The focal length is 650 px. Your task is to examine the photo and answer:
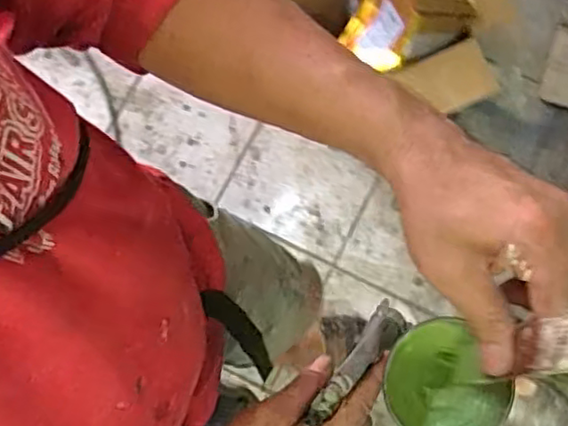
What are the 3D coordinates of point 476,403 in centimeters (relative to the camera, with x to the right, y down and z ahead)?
(13.2, 13.1, 42.0)

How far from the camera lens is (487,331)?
0.327 metres

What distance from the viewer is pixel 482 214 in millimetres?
306

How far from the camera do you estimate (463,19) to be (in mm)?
1150

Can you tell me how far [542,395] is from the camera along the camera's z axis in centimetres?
127.4

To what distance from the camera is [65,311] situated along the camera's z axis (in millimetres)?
313

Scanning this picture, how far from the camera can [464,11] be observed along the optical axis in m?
1.155

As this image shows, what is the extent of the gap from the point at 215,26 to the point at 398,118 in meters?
0.114

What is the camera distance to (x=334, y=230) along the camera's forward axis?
1420mm

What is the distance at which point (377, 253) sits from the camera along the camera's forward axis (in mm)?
1391

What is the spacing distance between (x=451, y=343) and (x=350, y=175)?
1.023 meters

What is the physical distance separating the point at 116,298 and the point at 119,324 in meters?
0.015

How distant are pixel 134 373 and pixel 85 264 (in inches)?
3.21

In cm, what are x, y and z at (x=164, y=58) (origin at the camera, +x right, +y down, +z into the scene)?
(-6.7, -9.0, 40.1)

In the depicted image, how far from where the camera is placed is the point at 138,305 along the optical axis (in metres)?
0.370

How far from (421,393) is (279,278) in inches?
12.47

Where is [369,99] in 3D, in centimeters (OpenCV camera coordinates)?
(4.7, -6.1, 34.9)
